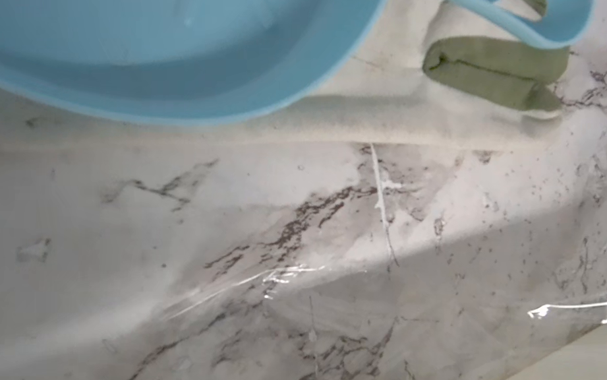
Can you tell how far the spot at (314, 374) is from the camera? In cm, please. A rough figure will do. 16 cm
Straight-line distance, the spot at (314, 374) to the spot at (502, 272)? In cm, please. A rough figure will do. 11 cm
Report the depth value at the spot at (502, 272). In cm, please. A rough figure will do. 20 cm
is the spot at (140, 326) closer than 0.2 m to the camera Yes
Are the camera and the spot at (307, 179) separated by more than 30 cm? No
